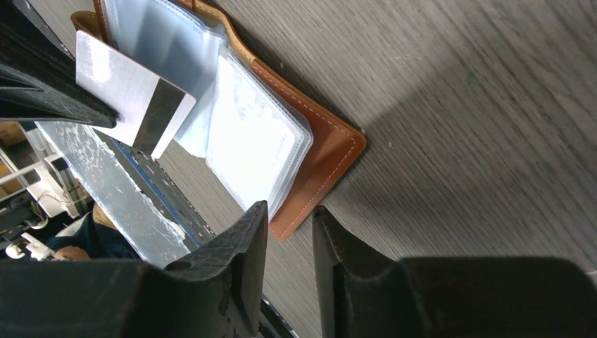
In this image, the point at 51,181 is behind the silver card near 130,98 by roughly 29 inches.
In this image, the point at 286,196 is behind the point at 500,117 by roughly 3 inches.
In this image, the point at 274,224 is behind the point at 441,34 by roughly 4 inches.
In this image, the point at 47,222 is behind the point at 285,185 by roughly 31 inches.
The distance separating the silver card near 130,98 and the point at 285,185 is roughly 4 inches.
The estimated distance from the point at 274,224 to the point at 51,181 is 39 inches.
